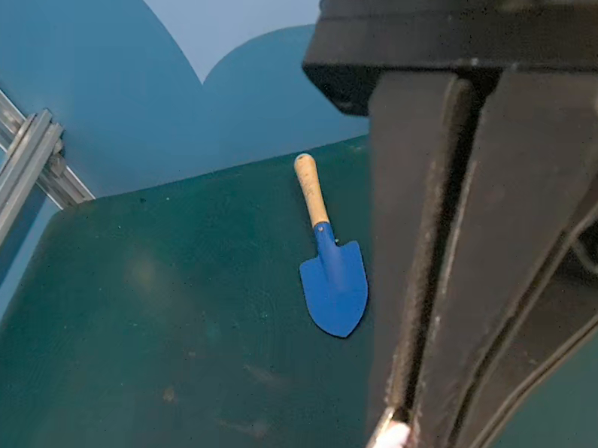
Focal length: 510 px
What's the depth of the surface at x=417, y=367 in this frame?
A: 9 centimeters
B: 4 centimeters
=> A: 9 centimeters
What's the z-distance of the surface at x=591, y=113 from the camera?
A: 15 centimeters
B: 4 centimeters
C: 8 centimeters
=> C: 8 centimeters
How far would I have to move to get from the surface at x=489, y=298 to the surface at x=320, y=365 in a straight line?
A: 152 centimeters
B: 318 centimeters
C: 35 centimeters
D: 73 centimeters
=> C: 35 centimeters
How far is the surface at x=408, y=109 from me, looking through this camera?
A: 20 centimeters
B: 11 centimeters
C: 36 centimeters
=> B: 11 centimeters
